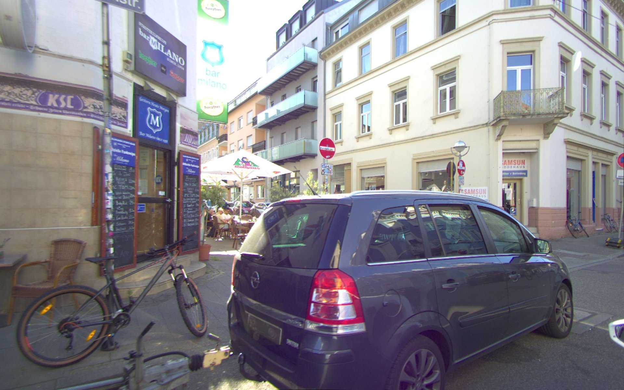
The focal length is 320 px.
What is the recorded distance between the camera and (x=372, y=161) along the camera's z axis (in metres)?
19.3

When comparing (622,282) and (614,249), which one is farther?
(614,249)

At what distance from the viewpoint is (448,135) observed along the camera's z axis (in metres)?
15.0

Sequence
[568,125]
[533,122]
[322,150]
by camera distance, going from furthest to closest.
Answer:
[568,125] > [533,122] > [322,150]

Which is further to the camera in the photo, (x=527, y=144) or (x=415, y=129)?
(x=415, y=129)

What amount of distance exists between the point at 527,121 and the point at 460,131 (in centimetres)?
253

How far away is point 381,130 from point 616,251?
38.0 ft

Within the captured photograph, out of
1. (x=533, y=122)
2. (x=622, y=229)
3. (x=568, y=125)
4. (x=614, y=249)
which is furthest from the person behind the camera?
(x=622, y=229)

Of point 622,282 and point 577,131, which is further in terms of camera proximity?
point 577,131

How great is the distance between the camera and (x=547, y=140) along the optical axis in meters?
13.1

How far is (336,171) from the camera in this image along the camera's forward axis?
945 inches

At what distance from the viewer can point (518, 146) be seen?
13.4m

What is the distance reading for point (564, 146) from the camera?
14.0 meters

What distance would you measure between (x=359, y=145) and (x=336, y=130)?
3159 millimetres

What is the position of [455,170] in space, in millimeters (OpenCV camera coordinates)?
(5317, -977, 12022)

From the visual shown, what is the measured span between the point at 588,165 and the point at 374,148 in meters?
10.4

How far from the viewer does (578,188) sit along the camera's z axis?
50.2 feet

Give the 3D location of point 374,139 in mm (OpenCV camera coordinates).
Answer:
(3619, -3331, 19161)

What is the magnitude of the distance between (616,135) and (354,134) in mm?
14689

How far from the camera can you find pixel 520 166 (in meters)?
14.0

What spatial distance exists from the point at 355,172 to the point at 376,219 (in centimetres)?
1854

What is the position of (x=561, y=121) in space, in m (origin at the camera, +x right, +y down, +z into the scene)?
(10.76, -3.18, 13.95)

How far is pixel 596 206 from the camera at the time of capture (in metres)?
16.3
